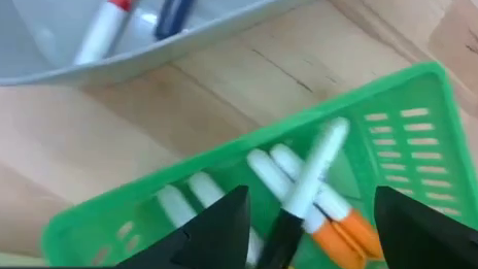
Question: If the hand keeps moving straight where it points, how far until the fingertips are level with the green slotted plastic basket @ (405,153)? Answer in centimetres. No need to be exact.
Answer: Around 6 centimetres to go.

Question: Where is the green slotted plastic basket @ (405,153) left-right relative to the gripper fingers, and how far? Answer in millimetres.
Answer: Estimate: 50 millimetres to the right.

